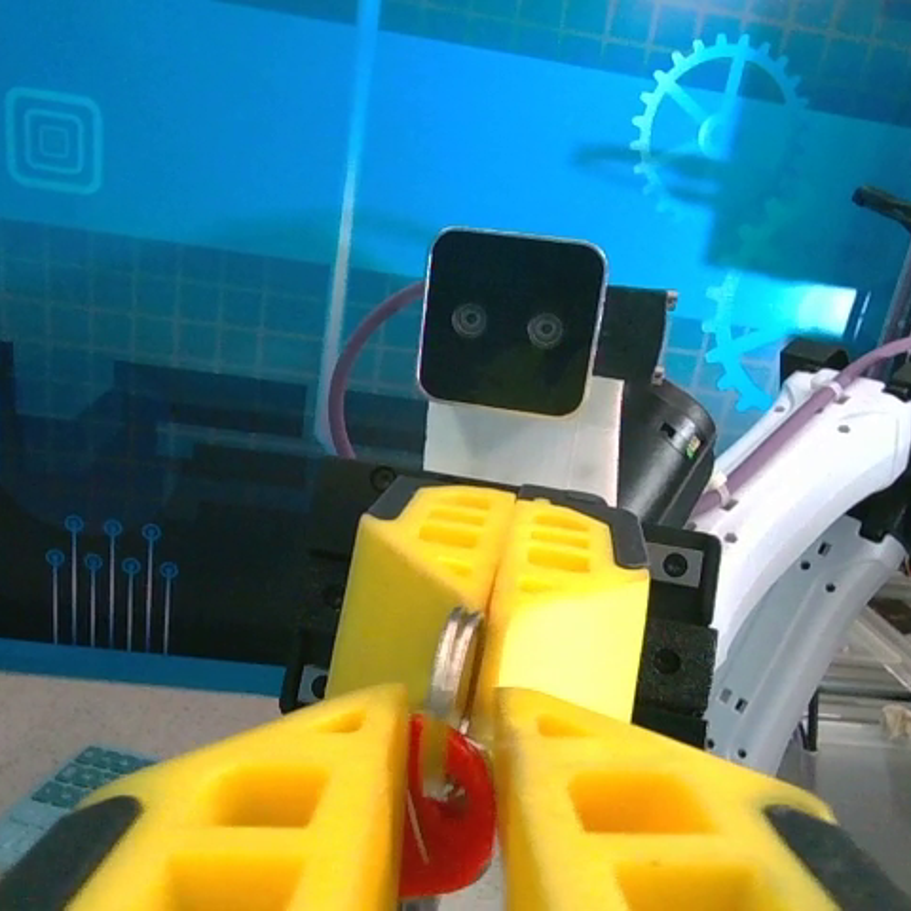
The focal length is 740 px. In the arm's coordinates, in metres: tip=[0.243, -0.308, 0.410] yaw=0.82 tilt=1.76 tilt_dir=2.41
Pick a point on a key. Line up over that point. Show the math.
Key: pixel (452, 665)
Going straight down, the gripper lands at: (448, 725)
Offset right in the image ≈ -0.001 m
Offset up in the image ≈ 0.001 m
Image right, in the arm's axes = (cos(yaw), sin(yaw)) = (cos(0.82), sin(0.82)) = (0.682, 0.731)
Image up, in the arm's axes = (-sin(yaw), cos(yaw)) = (-0.731, 0.682)
Move = offset right × image right + offset up × image up = -0.001 × (0.682, 0.731) + 0.001 × (-0.731, 0.682) = (-0.001, 0.000) m
Goal = tip + move = (0.243, -0.308) + (-0.001, 0.000) = (0.242, -0.308) m
Length of the move = √((-0.001)² + 0.000²) = 0.001 m
Lined up before the move (within 0.02 m)? 0.001 < 0.02, so yes
